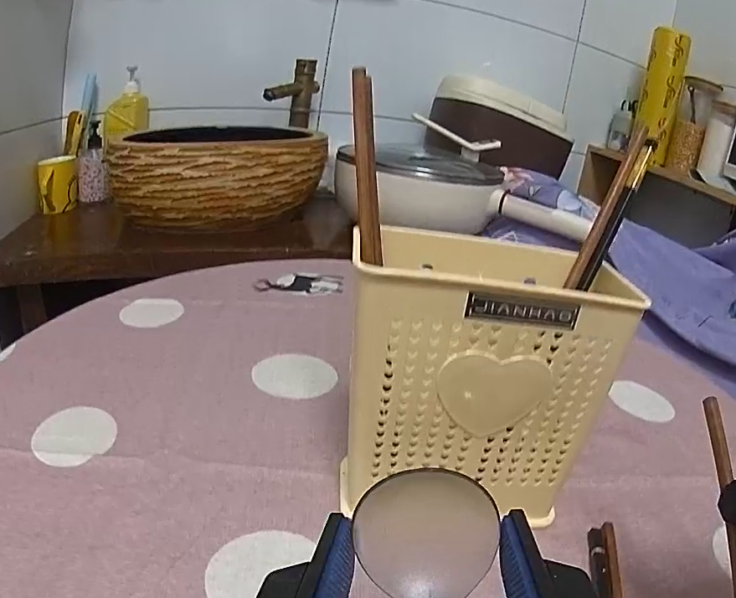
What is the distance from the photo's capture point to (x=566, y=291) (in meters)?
0.22

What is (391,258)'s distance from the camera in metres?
0.28

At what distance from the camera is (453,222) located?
0.79 meters

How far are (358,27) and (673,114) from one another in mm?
765

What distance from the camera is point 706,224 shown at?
3.372ft

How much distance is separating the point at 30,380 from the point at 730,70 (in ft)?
4.74

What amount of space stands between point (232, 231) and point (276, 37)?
532 mm

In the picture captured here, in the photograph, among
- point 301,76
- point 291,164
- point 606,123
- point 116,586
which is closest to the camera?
point 116,586

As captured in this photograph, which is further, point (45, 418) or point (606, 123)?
point (606, 123)

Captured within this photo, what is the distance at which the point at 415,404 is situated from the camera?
24.2cm

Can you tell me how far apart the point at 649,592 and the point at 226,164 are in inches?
27.38

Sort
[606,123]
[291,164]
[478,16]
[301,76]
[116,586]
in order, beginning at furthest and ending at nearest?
[606,123] > [478,16] > [301,76] > [291,164] > [116,586]

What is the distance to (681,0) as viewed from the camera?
3.549ft

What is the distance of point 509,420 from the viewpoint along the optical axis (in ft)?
0.81

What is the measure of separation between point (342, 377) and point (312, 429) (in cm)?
7.6

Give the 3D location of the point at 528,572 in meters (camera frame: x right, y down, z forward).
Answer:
(0.030, 0.051, 0.084)

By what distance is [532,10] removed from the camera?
3.556 feet

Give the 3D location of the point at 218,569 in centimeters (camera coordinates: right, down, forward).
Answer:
(-8.3, 13.8, 23.6)

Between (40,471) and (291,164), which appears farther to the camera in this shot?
(291,164)

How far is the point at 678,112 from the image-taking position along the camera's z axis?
1.05 metres

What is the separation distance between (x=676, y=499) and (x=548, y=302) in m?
0.22

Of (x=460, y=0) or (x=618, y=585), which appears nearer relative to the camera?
(x=618, y=585)

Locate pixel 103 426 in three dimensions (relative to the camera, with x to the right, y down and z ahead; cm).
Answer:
(-19.7, 8.4, 33.3)
